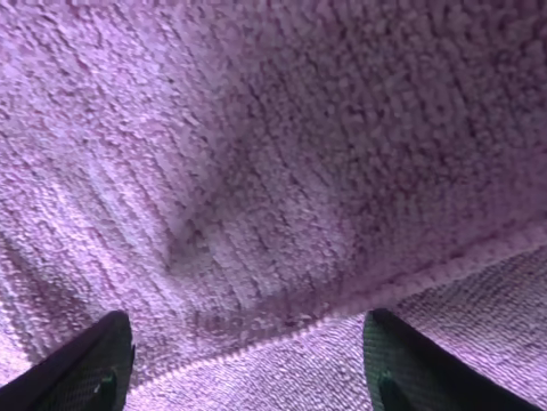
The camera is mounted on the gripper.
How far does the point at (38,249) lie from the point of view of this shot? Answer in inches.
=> 4.4in
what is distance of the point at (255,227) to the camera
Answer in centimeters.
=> 9.9cm
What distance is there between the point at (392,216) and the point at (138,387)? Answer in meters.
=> 0.108m
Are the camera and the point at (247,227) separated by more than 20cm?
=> No
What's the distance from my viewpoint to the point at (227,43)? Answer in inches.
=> 3.2in
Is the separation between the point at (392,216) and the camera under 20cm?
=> Yes
